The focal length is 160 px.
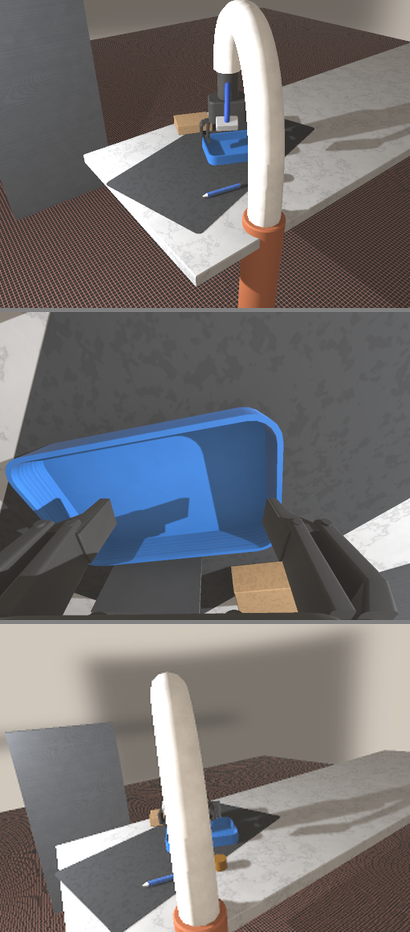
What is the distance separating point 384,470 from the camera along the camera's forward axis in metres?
0.137

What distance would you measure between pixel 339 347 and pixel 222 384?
0.072 m

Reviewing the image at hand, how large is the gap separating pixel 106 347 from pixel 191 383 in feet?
0.182

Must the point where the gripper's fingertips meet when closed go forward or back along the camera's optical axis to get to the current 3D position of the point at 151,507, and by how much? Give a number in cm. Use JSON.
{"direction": "forward", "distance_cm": 4.6}

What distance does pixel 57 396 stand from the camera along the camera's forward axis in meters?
0.116

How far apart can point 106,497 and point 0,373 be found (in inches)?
4.40

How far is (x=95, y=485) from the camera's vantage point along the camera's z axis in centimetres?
14.7

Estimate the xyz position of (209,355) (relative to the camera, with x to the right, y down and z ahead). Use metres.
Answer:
(0.003, -0.069, 0.102)

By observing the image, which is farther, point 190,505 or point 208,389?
point 190,505

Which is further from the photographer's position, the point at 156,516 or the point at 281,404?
the point at 156,516

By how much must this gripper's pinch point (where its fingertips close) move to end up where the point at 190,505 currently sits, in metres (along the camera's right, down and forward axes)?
(-0.003, 0.006, 0.043)

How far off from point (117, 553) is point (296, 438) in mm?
200

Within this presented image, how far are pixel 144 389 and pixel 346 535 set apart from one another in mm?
239

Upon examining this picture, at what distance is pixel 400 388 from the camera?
0.355 ft

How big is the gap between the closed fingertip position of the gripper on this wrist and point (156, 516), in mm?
66

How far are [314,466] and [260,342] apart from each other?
0.330 feet

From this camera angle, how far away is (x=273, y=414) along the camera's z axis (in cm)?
11.8

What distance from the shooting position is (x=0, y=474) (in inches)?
5.88

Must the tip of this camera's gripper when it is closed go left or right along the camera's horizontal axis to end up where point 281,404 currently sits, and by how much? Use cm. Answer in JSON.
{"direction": "right", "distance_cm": 6.4}

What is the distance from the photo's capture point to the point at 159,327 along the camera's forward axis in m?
0.097

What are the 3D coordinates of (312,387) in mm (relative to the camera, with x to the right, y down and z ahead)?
(72, -52, 109)

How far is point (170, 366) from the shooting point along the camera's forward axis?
10.5cm

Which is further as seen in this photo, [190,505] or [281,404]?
[190,505]

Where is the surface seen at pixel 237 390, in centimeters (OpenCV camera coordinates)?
(2.2, -5.1, 11.1)

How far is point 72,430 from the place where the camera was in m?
0.127
